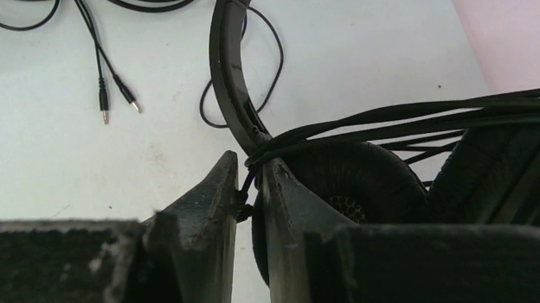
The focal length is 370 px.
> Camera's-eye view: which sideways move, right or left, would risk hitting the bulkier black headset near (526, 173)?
right
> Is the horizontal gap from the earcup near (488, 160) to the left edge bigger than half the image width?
yes
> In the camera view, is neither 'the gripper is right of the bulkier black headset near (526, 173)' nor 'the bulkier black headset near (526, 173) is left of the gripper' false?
no
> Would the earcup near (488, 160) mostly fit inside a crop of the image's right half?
yes
